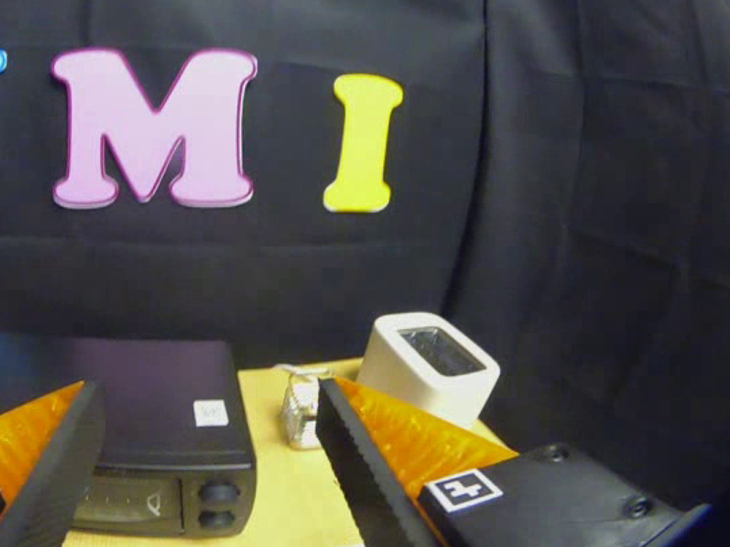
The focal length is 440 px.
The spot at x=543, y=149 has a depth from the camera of 101 centimeters.
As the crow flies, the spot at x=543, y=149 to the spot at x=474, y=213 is 26 centimeters.
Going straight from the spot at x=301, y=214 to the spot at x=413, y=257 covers 31 centimeters.
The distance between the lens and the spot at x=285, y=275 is 87 centimeters.
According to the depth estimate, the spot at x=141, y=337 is 78 centimeters from the camera.
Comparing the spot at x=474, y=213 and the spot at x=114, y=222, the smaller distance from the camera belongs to the spot at x=114, y=222.
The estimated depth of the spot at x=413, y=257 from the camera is 102 centimeters.
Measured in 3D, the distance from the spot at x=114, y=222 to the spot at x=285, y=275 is 35 centimeters.
